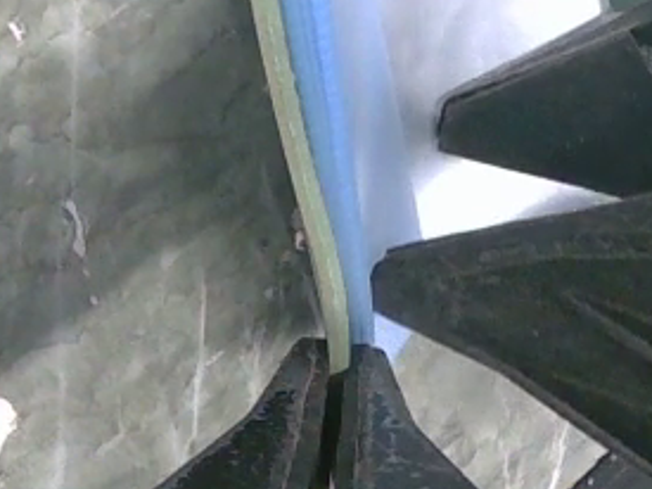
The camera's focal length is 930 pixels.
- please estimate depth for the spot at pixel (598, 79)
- 18.6cm
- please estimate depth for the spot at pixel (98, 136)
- 16.8cm
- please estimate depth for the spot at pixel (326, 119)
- 16.2cm
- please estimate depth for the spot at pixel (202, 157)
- 18.2cm
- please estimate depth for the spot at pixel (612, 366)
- 15.5cm
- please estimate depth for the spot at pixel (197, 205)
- 18.4cm
